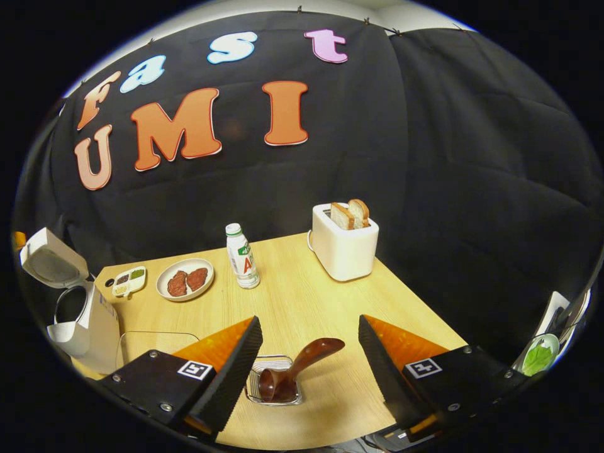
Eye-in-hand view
Does the spot at pixel x=338, y=167 lie farther from the camera than the toaster seen at x=343, y=241?
Yes

Tell me if the bottle seen at x=242, y=257 is nearer to the camera than 200 millimetres.
No

Identify whichever of the spot at pixel x=425, y=116 and the light wooden table seen at x=307, y=296 lies farther from the camera.
The spot at pixel x=425, y=116

Is the spot at pixel x=326, y=294 nearer the camera than the spot at pixel x=208, y=275 is?
Yes

Determine whether the spot at pixel x=224, y=189 is located at a distance greater than 300 millimetres from the camera.
Yes

Judging from the image, how far is the light wooden table seen at x=307, y=296 from the bottle seen at x=242, y=257? Use mm.
188 millimetres

